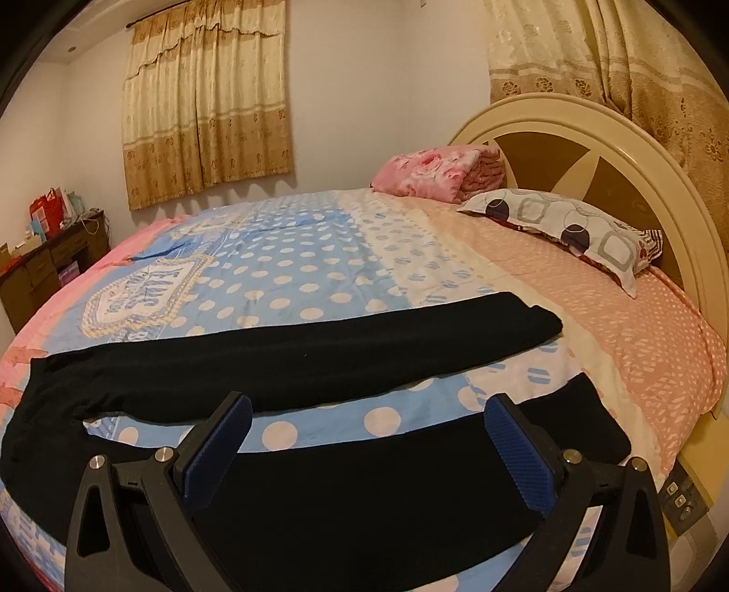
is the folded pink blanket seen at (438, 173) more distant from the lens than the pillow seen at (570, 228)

Yes

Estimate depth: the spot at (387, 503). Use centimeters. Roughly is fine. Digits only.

17

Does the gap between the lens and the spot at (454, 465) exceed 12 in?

No

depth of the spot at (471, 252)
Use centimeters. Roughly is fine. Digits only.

57

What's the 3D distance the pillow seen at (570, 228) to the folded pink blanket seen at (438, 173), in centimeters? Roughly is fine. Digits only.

64

